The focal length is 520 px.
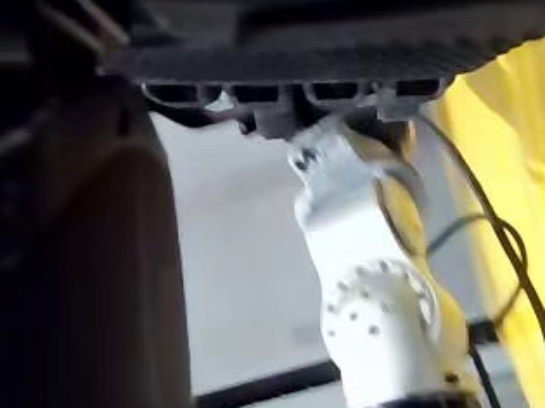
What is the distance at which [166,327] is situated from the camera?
0.233 ft

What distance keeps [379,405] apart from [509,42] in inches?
9.76

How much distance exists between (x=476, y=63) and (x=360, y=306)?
22.9cm

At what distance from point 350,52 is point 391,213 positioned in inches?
9.28

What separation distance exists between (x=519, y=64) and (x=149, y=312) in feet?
0.822

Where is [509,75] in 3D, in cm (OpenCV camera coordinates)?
(11.8, -6.4, 26.6)

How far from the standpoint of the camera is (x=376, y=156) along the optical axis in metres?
0.303

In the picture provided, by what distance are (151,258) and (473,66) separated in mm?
52

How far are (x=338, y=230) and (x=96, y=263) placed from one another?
24.8 centimetres

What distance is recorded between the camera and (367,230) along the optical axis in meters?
0.294

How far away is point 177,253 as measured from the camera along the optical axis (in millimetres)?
78

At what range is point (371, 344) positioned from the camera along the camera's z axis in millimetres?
284

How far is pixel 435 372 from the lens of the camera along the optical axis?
28.4 centimetres

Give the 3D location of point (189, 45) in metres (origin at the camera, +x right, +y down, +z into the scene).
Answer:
(-0.010, -0.018, 0.061)

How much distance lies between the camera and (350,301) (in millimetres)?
292

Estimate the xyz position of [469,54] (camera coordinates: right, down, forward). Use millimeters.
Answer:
(26, -20, 70)

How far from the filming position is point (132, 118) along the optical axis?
0.065 meters

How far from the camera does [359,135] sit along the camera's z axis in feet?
1.004
